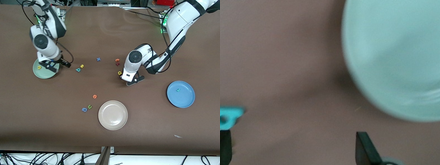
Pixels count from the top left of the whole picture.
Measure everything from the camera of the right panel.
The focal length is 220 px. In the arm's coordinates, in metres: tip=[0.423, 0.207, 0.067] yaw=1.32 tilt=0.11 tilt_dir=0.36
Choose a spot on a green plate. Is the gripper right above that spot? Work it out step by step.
Green plate: pixel (397, 62)
Where the gripper would land: (295, 99)
Error right in the image ≈ 0.110 m
Error up in the image ≈ 0.038 m
Image right, in the arm's axes = (cos(yaw), sin(yaw)) = (cos(1.32), sin(1.32)) = (0.248, 0.969)
Image up, in the arm's axes = (-sin(yaw), cos(yaw)) = (-0.969, 0.248)
Move = error right × image right + error up × image up = 0.110 × (0.248, 0.969) + 0.038 × (-0.969, 0.248) = (-0.010, 0.116) m
Goal = tip + move = (0.423, 0.207) + (-0.010, 0.116) = (0.413, 0.323) m
Length of the move = √((-0.010)² + 0.116²) = 0.116 m
Lined up (within 0.02 m)? 0.116 ≥ 0.02, so no
